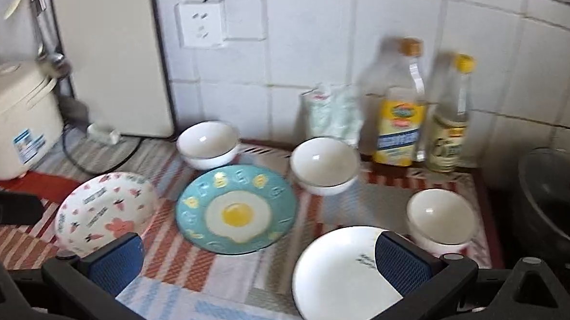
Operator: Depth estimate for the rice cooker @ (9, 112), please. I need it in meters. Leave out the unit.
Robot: 0.618
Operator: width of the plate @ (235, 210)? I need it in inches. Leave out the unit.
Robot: 7.7
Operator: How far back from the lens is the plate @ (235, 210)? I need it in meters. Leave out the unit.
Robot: 0.603
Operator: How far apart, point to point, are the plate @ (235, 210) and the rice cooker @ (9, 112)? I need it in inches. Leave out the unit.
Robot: 20.1
